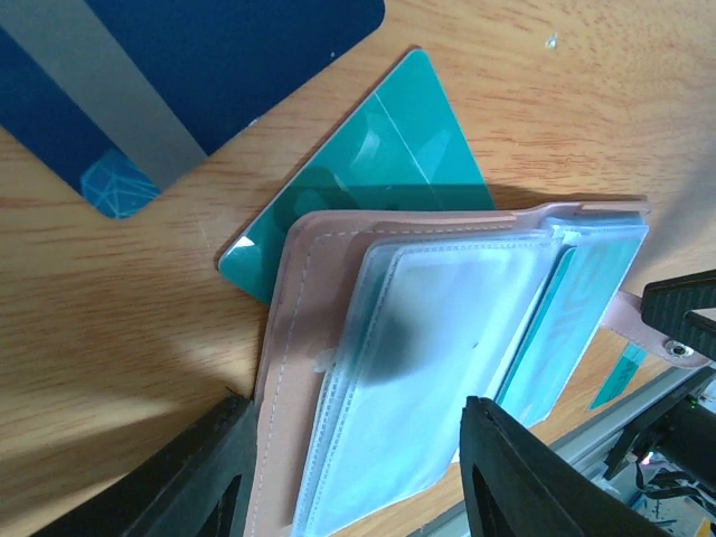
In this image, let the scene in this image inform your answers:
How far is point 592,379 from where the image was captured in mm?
250

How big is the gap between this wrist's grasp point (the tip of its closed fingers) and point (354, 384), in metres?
0.008

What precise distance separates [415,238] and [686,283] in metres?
0.15

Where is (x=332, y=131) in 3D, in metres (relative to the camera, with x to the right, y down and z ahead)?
(-0.004, -0.023, 0.076)

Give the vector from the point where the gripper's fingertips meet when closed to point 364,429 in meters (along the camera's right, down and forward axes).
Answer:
(0.002, 0.007, 0.014)

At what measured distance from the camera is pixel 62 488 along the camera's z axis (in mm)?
80

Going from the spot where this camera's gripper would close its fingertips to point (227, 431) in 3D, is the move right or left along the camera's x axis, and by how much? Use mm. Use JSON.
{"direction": "left", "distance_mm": 24}

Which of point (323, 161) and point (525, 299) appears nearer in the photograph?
point (323, 161)

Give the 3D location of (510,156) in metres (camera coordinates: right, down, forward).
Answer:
(0.039, -0.027, 0.108)

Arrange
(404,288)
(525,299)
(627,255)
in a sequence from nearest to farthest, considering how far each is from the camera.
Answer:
(404,288) < (525,299) < (627,255)

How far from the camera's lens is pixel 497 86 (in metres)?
0.09

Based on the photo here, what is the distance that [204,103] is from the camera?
0.06m

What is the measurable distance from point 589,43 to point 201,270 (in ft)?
0.34

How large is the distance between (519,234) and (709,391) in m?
0.54

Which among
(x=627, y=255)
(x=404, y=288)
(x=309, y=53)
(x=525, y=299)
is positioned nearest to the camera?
(x=309, y=53)

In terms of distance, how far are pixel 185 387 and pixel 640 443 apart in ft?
1.48

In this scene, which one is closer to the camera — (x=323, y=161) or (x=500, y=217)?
(x=323, y=161)

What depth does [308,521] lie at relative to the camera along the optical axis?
4.83 inches

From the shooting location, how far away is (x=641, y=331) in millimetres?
187

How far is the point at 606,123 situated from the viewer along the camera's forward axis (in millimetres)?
126

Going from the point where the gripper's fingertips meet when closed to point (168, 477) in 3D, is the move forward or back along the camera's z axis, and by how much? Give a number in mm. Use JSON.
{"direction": "back", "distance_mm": 34}

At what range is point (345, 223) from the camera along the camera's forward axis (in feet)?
0.26

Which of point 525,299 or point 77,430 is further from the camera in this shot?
point 525,299

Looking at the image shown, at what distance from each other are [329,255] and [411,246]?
0.052 ft

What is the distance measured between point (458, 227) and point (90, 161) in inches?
2.73

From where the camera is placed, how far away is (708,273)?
180mm

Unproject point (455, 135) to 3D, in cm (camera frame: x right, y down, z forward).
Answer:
(2.2, -2.8, 9.3)
